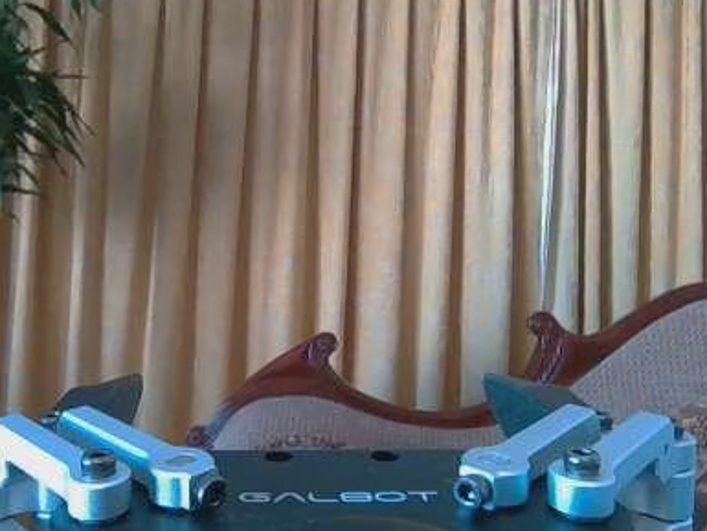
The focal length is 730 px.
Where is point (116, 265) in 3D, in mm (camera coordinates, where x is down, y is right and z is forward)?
(1, -803, 2387)

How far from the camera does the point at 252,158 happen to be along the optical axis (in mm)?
2411

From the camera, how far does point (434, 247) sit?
2.413m

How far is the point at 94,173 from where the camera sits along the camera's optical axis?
7.797ft

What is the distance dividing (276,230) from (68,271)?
71.7cm

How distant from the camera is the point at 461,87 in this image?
2.425 m

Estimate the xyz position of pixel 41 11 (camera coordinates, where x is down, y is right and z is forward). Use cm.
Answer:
(-70.3, -86.5, 188.9)

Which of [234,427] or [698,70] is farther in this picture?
[698,70]

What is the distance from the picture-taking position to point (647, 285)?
8.178 ft

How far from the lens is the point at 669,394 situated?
1.819 metres

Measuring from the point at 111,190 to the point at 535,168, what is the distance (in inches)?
55.72

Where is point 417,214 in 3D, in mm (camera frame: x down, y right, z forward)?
(-172, 207, 2418)

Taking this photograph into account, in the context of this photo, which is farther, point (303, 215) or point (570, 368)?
point (303, 215)

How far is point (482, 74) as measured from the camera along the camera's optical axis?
2.423m

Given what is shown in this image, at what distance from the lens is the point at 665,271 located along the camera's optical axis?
8.178ft

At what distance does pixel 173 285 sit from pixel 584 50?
1.581 meters

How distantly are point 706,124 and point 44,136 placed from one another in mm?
2117

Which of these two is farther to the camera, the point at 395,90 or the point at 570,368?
the point at 395,90

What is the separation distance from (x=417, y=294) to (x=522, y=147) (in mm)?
592

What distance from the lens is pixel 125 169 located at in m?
2.383

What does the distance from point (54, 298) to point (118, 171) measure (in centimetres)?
48.4
